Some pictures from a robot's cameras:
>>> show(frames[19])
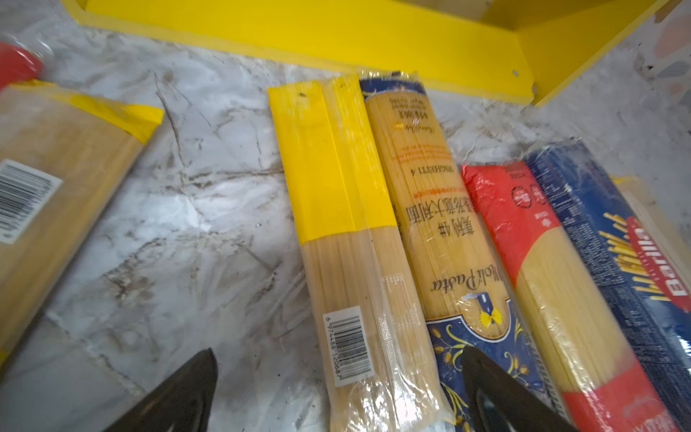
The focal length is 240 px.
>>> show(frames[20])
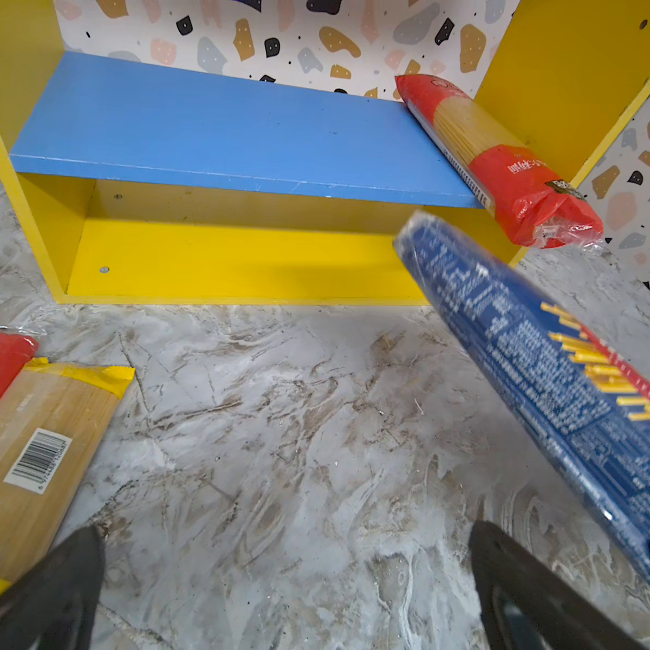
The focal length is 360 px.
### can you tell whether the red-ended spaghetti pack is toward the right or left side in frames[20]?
right

